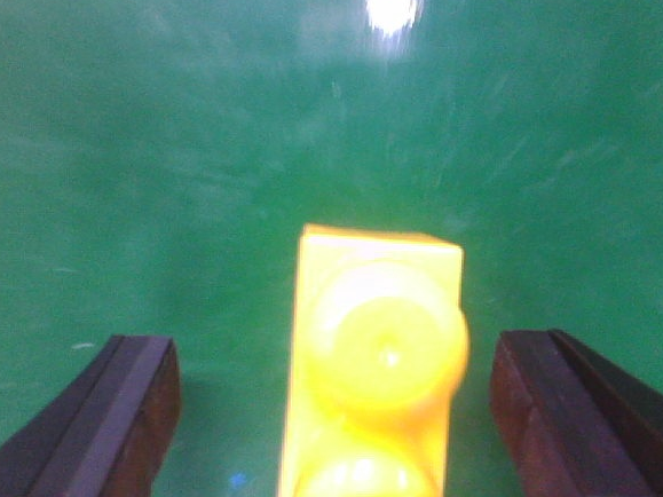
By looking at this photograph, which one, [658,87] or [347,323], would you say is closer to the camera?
[347,323]

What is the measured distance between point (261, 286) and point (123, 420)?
0.073 m

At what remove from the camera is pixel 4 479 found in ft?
0.238

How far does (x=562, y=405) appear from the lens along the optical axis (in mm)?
100

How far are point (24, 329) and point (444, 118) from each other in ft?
0.425

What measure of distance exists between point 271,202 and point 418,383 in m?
0.067

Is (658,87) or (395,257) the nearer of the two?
(395,257)

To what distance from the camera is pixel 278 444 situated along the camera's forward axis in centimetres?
15.8

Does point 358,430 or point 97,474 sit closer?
point 97,474

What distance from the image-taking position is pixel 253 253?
0.156 metres

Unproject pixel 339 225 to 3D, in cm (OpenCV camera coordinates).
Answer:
(0.2, -0.6, 14.9)

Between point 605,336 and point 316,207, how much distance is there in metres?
0.086

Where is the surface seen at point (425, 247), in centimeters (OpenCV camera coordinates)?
(1.9, 0.0, 11.8)

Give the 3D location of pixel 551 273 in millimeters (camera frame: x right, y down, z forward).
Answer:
(59, 6, 152)

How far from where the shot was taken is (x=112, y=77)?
0.157 meters

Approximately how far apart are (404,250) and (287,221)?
0.146 feet

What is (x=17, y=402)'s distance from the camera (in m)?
0.158

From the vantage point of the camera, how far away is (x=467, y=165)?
161 mm

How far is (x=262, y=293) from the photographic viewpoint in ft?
0.515

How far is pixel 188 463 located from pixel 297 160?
0.088 m

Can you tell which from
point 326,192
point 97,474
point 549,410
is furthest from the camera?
point 326,192

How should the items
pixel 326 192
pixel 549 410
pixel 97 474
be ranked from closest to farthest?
pixel 97 474 < pixel 549 410 < pixel 326 192

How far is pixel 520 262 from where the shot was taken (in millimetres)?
152
